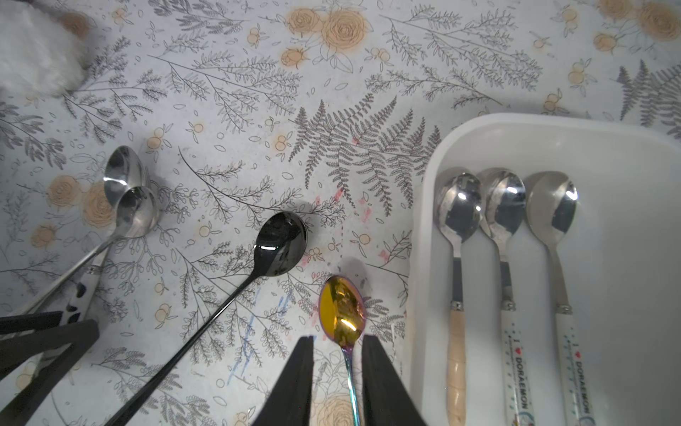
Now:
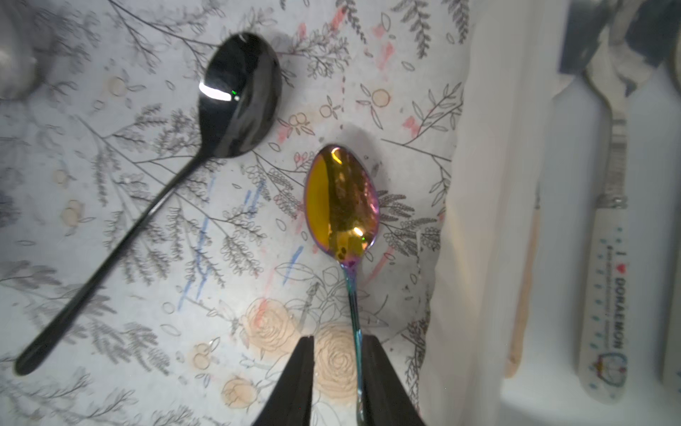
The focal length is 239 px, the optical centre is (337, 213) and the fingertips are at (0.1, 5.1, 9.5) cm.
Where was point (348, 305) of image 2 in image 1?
[347, 379]
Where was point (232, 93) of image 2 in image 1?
[277, 247]
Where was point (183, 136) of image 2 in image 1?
[242, 262]
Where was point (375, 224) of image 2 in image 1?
[363, 322]
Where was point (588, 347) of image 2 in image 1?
[509, 408]
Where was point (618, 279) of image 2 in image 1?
[517, 358]
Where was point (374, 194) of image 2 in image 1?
[362, 300]
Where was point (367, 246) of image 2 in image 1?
[359, 336]
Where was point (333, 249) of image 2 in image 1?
[337, 339]
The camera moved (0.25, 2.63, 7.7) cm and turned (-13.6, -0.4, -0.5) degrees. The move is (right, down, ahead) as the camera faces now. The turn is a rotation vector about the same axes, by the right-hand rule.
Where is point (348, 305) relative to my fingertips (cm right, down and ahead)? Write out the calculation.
Same point in image 1: (347, 379)
Lens distortion: small
With the camera's turn undone = (347, 379) rotated by (13.6, 0.4, 0.5) degrees = (346, 306)
Disparity in x = 346 − 348 = -2 px, too small to triangulate
Depth ≈ 12.3 cm
Right of the camera ≈ 0.6 cm
Down from the camera ≈ 4.4 cm
Offset = (right, down, depth) − fingertips = (0.6, 4.4, 12.3) − (0.1, 5.1, 9.5) = (0.5, -0.7, 2.8) cm
Is that point where the fingertips would close? no
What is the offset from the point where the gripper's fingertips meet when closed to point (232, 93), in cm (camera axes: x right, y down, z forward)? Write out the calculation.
Same point in image 1: (277, 247)
Lens distortion: small, but non-square pixels can throw off triangulation
Depth ≈ 10.0 cm
Right of the camera ≈ -4.4 cm
Down from the camera ≈ -4.7 cm
Offset = (right, down, depth) − fingertips = (-4.4, -4.7, 10.0) − (0.1, 5.1, 9.5) = (-4.5, -9.8, 0.5) cm
Is that point where the fingertips would close? no
